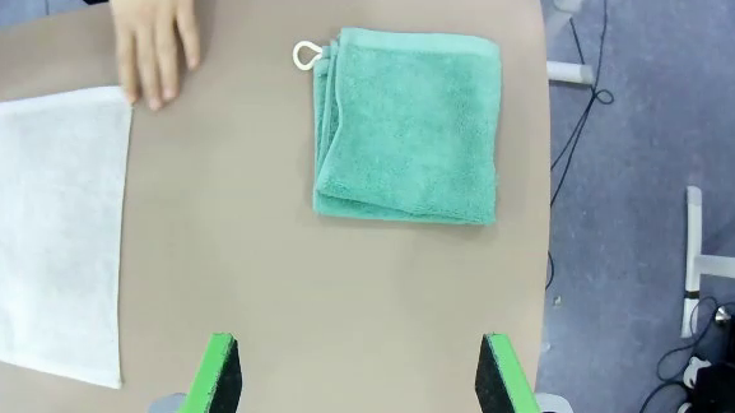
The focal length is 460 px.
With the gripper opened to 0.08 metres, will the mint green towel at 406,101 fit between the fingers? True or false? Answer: False.
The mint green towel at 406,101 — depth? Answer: Approximately 42 centimetres.
